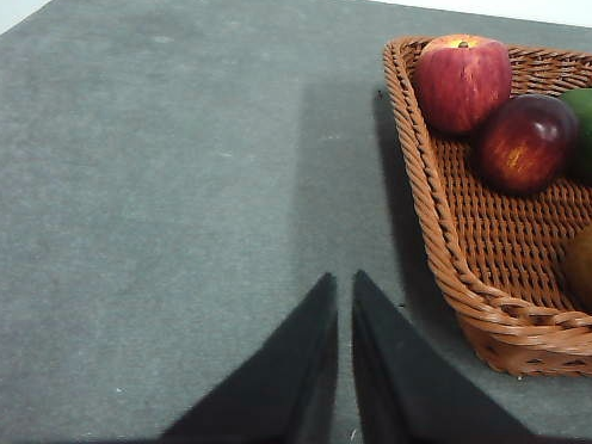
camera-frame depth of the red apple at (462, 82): 37 cm
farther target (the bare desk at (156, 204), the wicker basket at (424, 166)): the bare desk
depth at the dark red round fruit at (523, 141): 33 cm
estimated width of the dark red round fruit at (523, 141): 7 cm
